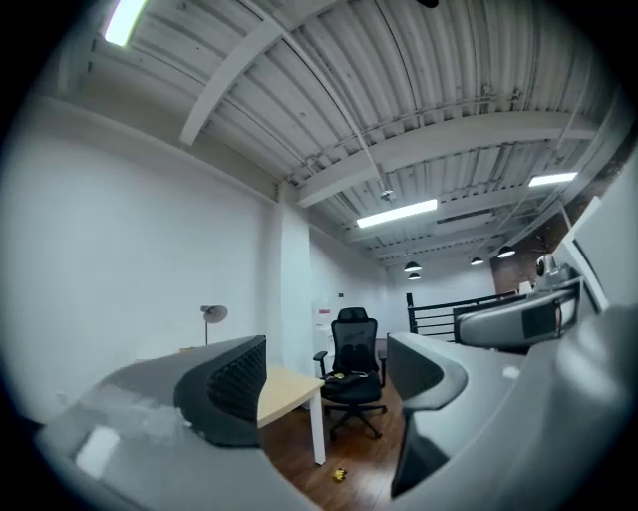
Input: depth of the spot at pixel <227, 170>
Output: Roughly 1.39 meters.
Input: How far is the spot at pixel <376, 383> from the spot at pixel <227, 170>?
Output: I get 2.59 meters.
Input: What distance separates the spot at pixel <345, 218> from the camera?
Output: Estimated at 3.00 meters.
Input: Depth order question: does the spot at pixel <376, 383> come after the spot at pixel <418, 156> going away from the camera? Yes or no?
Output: no
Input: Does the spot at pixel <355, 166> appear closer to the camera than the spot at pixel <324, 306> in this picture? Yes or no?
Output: yes
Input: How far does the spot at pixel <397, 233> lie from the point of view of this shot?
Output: The camera is 3.55 meters from the spot at pixel <397, 233>.
